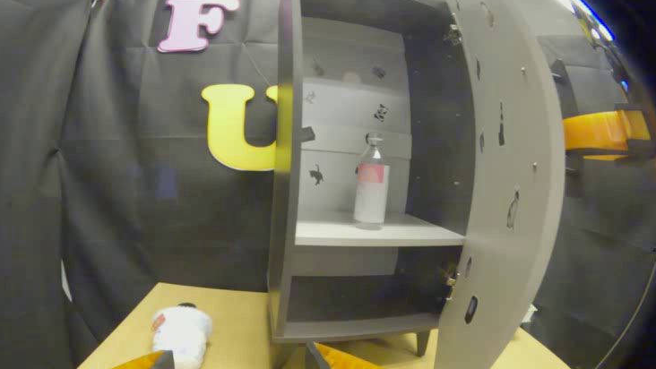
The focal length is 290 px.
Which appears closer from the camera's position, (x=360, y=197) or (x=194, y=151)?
(x=360, y=197)

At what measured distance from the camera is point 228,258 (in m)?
0.880

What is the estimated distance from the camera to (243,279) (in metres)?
0.899

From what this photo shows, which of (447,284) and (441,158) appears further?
(441,158)

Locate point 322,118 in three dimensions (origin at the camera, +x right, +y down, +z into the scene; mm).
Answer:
(-8, -201, 762)

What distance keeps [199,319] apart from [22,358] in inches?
28.49

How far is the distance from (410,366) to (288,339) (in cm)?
33.9

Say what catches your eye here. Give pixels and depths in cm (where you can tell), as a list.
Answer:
- clear bottle (371, 182)
- grey cabinet (286, 151)
- white soft toy (180, 334): 45.0 cm

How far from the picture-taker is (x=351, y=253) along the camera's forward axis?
0.788 meters

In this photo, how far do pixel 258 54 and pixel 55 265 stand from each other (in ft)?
3.708

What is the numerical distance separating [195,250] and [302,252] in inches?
15.02

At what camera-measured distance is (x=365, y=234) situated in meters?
0.529

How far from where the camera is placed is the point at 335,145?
774mm

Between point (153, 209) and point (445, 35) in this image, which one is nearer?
point (445, 35)

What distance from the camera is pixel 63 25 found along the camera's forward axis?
0.573 metres

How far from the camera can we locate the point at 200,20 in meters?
0.866

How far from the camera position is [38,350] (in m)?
0.405

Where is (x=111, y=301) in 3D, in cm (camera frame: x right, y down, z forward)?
(-77.4, 49.8, 75.2)
